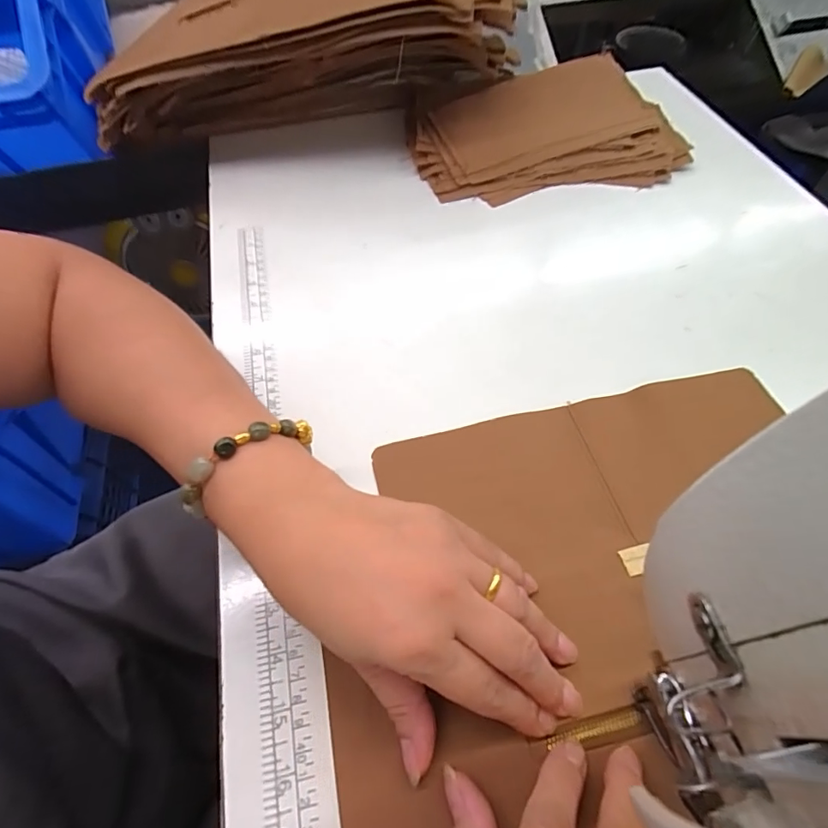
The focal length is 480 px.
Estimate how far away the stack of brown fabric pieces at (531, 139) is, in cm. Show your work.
Edges: (408, 148), (665, 116)
Actual size ≈ 25.7 cm
Size in pixels = √((665 - 408)² + (148 - 116)²) = 259 px
Depth = focal length · actual size / size in pixels = 480 · 25.7 / 259 = 47.6 cm
